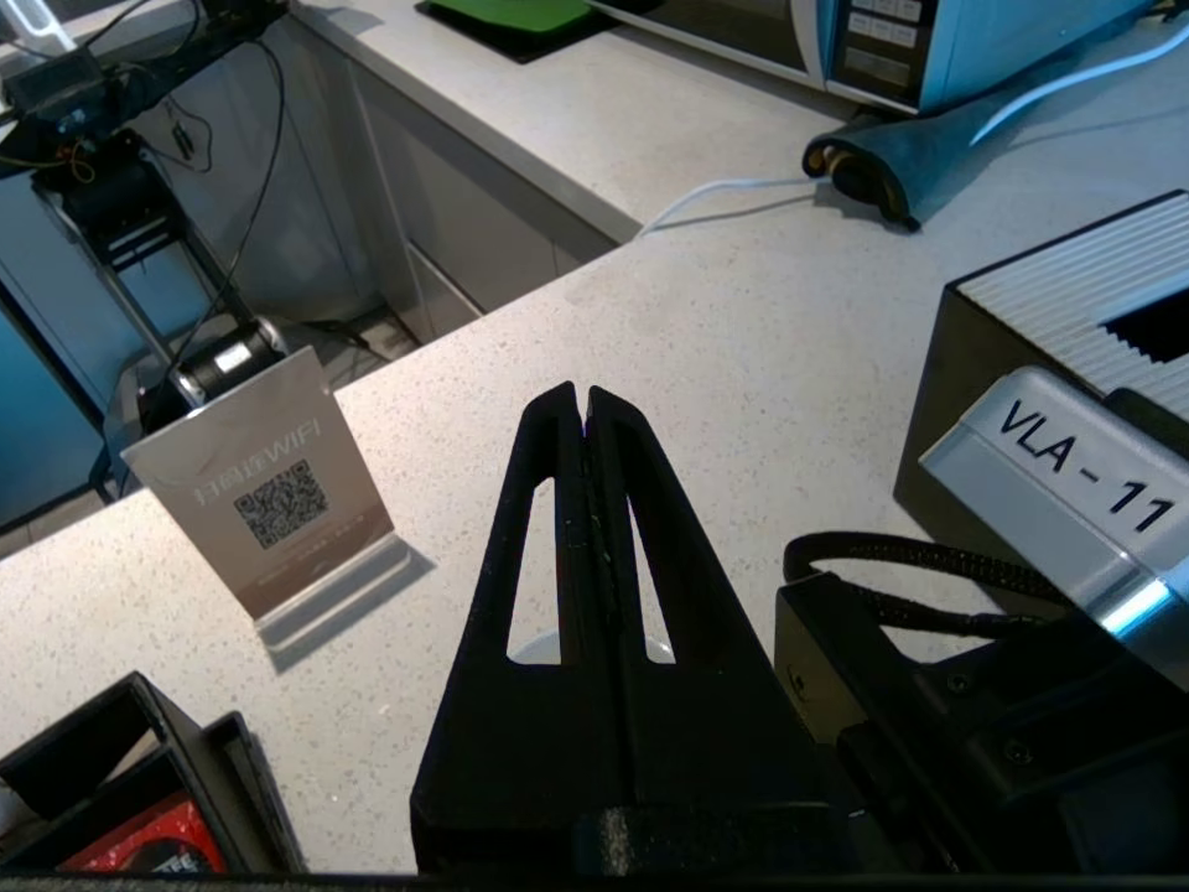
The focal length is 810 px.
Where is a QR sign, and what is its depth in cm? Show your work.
Pixel: (283, 506)
Opposite edges: (249, 526), (317, 483)
Apparent size = sqrt((317 - 249)^2 + (526 - 483)^2) = 80 px
Actual size: about 4.3 cm
Distance from the camera = focal length * actual size / apparent size = 810 * 4.3 / 80 = 43.5 cm
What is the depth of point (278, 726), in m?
0.437
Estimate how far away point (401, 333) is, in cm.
182.2
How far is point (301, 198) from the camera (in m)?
1.635
